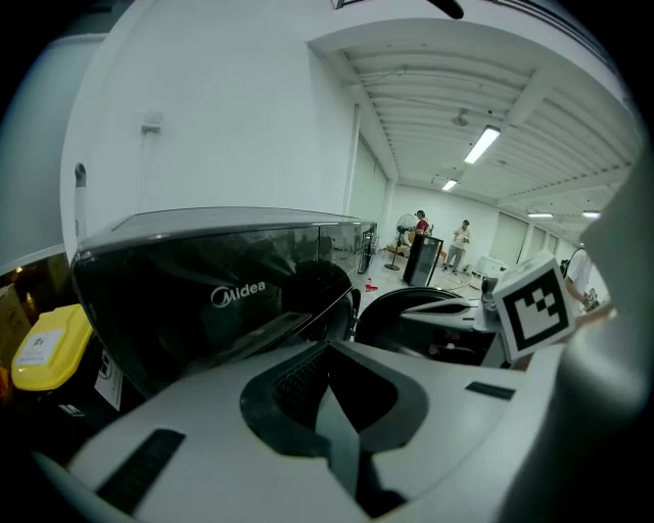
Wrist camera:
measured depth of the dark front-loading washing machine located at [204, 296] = 9.0 centimeters.
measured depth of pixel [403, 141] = 257.1 centimeters.
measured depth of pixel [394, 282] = 309.6 centimeters.
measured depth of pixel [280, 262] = 14.2 centimeters.
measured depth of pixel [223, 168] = 63.2 centimeters.
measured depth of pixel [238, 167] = 70.3 centimeters.
